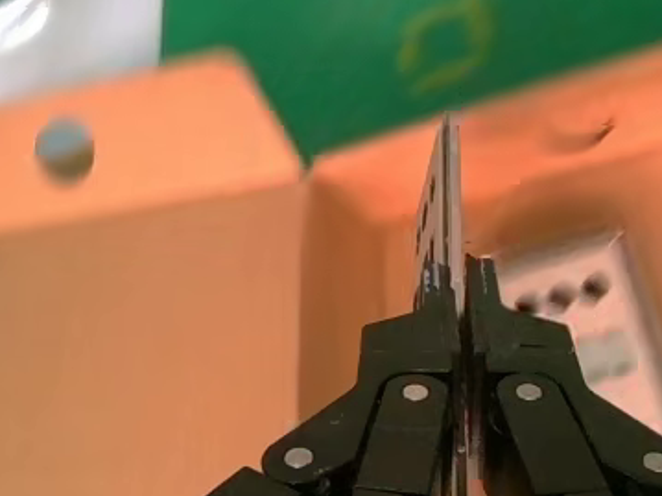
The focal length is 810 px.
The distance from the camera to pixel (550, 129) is 24 centimeters.
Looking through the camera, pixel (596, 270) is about 24 centimeters away.
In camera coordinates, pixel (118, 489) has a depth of 24 centimeters.
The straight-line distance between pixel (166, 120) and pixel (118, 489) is 11 centimeters.
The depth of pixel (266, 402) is 23 centimeters.
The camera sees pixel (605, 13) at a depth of 28 centimeters.
